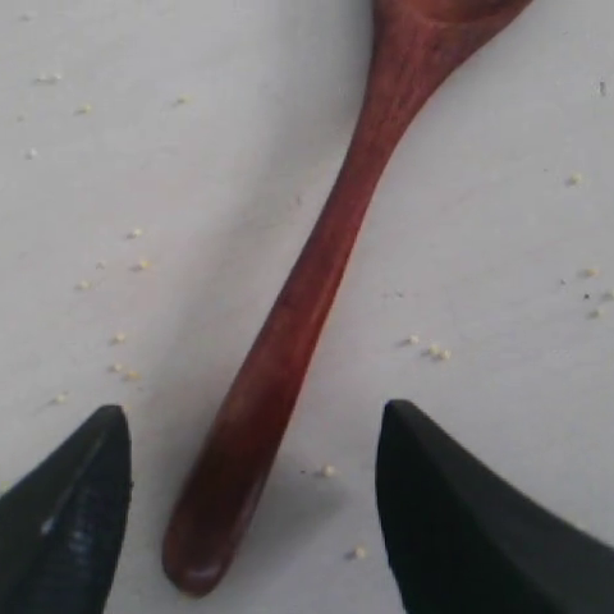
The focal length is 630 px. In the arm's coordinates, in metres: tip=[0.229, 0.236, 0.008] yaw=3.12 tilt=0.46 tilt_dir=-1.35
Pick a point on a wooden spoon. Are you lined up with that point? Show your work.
Wooden spoon: at (340, 230)
Going straight down, the gripper lands at: (256, 439)
Error right in the image ≈ 0.017 m
Error up in the image ≈ 0.044 m
Image right, in the arm's axes = (cos(yaw), sin(yaw)) = (cos(3.12), sin(3.12)) = (-1.000, 0.022)
Image up, in the arm's axes = (-sin(yaw), cos(yaw)) = (-0.022, -1.000)
Move = error right × image right + error up × image up = 0.017 × (-1.000, 0.022) + 0.044 × (-0.022, -1.000) = (-0.018, -0.044) m
Target = tip + move = (0.229, 0.236) + (-0.018, -0.044) = (0.211, 0.192) m
Length of the move = √((-0.018)² + (-0.044)²) = 0.048 m
Lined up (within 0.02 m)? 0.048 ≥ 0.02, so no
